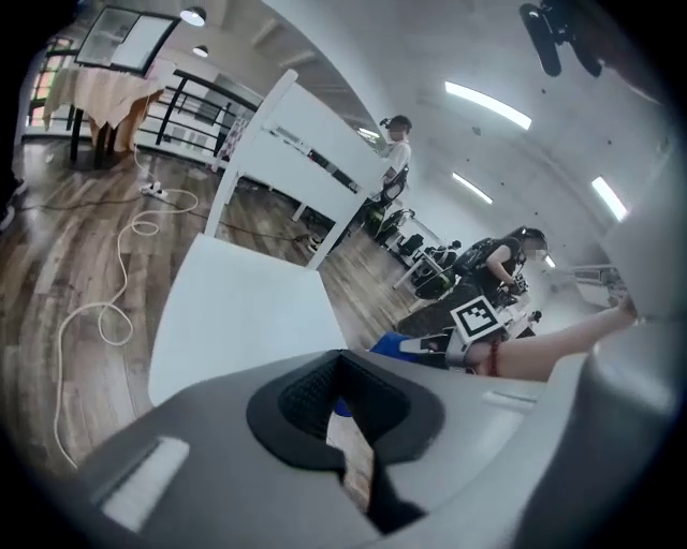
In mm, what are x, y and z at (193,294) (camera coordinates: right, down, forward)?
(-264, 42, 234)

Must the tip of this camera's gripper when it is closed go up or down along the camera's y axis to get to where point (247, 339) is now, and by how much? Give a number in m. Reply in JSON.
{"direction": "down", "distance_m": 0.068}

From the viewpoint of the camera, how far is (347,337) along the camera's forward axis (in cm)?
105.7

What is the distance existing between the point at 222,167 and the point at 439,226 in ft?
18.30

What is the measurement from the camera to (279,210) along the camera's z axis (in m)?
1.94

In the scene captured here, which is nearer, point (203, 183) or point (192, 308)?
point (192, 308)

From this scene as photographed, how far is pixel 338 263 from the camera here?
1.89 meters

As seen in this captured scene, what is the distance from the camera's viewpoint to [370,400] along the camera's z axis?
7.2cm

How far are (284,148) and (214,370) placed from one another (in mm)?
449

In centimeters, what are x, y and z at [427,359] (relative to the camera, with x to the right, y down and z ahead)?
(16.1, 16.2, 25.1)

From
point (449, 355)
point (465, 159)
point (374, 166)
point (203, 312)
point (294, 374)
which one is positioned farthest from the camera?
point (465, 159)

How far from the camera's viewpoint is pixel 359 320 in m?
1.29

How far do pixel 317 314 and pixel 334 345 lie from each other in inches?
3.59

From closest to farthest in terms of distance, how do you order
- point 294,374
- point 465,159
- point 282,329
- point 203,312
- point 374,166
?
1. point 294,374
2. point 203,312
3. point 282,329
4. point 374,166
5. point 465,159

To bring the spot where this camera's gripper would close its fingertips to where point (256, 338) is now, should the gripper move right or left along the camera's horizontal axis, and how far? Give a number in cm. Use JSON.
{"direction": "left", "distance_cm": 16.0}

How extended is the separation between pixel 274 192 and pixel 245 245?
1698 millimetres

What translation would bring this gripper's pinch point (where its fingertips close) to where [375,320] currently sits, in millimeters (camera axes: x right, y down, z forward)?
(325, 403, 1338)

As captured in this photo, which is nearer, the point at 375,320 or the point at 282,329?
the point at 282,329

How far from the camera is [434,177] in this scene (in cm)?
433.1

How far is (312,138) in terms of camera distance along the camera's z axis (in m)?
0.31

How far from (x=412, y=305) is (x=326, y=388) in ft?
9.10

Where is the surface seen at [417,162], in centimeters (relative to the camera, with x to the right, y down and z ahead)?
(234.9, -329.1, 407.5)

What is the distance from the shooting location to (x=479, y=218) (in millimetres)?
3891

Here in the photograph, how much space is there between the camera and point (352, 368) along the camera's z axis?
0.09m

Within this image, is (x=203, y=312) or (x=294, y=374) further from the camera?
(x=203, y=312)

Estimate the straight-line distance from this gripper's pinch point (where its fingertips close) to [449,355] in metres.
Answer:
0.20

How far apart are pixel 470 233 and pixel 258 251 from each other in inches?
220.74
